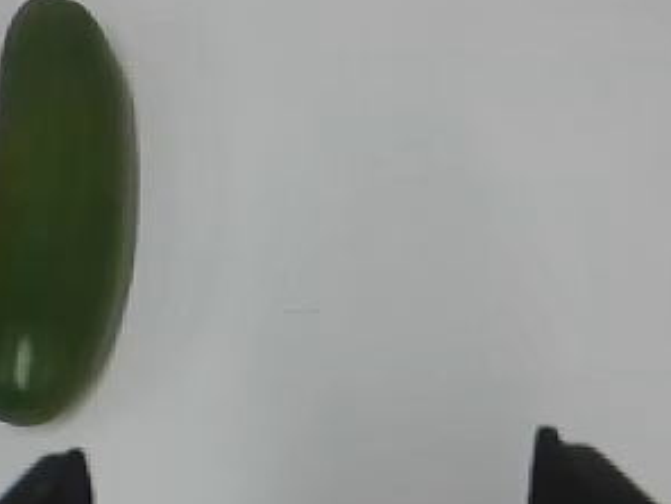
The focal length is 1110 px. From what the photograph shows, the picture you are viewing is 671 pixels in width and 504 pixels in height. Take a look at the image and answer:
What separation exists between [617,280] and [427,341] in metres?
0.075

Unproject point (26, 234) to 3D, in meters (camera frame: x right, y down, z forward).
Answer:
(-0.101, -0.005, 0.362)

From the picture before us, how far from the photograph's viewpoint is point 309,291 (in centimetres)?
39.7

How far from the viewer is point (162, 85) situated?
454mm

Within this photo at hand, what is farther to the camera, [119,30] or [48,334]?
[119,30]

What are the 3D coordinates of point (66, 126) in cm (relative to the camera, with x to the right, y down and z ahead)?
(-9.4, -4.4, 38.9)

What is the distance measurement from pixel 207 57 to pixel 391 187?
0.100m

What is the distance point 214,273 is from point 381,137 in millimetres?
91

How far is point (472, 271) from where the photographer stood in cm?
40.4

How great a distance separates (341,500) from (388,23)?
0.712ft

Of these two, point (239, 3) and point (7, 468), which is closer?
point (7, 468)

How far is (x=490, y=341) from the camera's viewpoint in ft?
1.269

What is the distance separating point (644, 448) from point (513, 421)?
0.043m

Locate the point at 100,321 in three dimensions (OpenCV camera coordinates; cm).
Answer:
(-7.8, 2.3, 36.6)

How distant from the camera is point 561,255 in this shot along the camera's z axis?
0.409 metres

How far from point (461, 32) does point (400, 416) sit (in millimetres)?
184

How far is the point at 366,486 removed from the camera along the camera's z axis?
0.354 m

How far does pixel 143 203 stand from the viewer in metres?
0.419

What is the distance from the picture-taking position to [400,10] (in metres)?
0.483

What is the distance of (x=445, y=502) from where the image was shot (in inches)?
13.85
